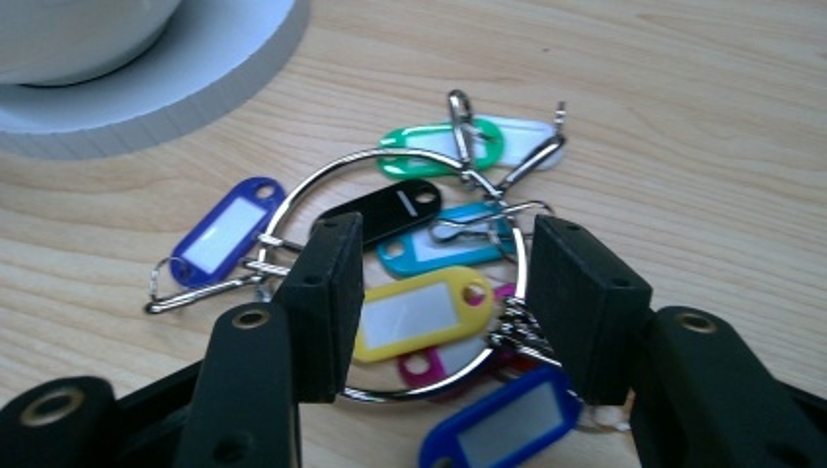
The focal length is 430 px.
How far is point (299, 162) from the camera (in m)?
0.16
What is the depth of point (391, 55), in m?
0.19
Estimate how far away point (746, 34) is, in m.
0.19
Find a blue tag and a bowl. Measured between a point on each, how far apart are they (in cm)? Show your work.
Blue tag: pixel (207, 252), depth: about 14.2 cm
Bowl: pixel (71, 39), depth: about 13.7 cm
Offset across the image: about 8.2 cm
Depth offset = 14.2 - 13.7 = 0.5 cm
Straight-line distance = sqrt(offset across the image^2 + depth offset^2) = sqrt(8.2^2 + 0.5^2) = 8.2 cm
